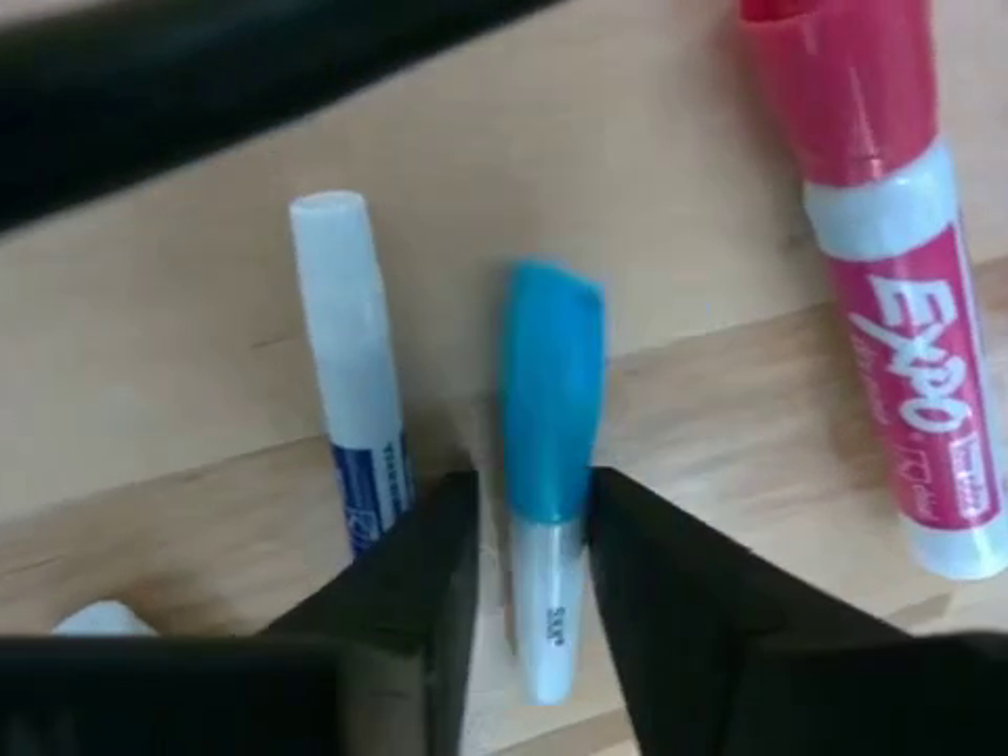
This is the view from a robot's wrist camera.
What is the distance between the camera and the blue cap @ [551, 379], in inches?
3.6 in, roughly.
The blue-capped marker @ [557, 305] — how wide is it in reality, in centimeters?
Close to 1.2 cm.
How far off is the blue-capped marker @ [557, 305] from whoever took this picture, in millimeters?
Somewhere near 87 mm.
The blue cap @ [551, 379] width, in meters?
That'd be about 0.014 m.
